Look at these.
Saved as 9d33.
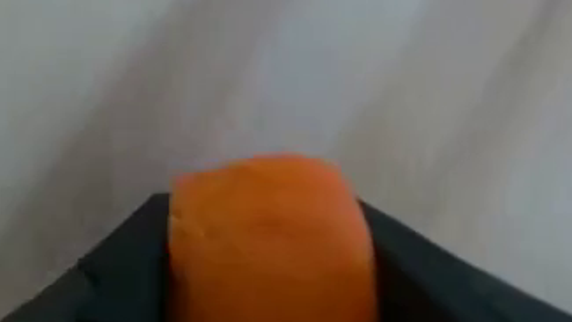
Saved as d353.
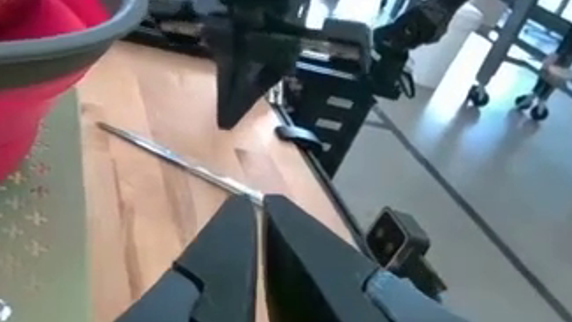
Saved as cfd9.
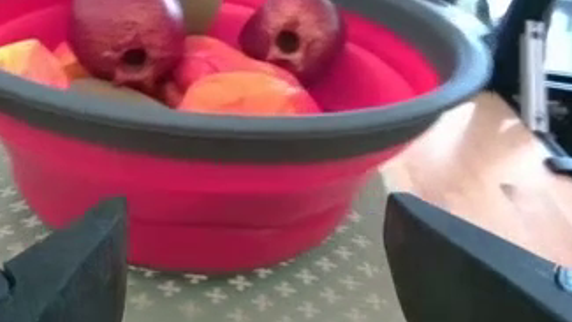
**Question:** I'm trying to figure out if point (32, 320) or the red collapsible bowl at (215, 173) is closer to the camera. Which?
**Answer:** point (32, 320)

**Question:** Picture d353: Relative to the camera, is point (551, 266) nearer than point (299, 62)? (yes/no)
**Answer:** No.

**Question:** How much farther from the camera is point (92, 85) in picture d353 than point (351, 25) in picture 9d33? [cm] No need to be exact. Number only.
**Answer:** 51

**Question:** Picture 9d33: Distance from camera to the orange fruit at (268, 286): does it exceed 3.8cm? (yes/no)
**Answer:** Yes.

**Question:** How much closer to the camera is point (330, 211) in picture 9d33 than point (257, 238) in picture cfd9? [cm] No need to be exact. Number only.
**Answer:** 10

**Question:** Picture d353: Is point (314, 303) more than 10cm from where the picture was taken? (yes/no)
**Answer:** No.

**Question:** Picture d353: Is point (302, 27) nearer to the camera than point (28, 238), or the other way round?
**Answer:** point (28, 238)

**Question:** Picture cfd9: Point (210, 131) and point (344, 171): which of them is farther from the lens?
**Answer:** point (344, 171)

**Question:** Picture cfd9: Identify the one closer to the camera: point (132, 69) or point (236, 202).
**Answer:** point (236, 202)

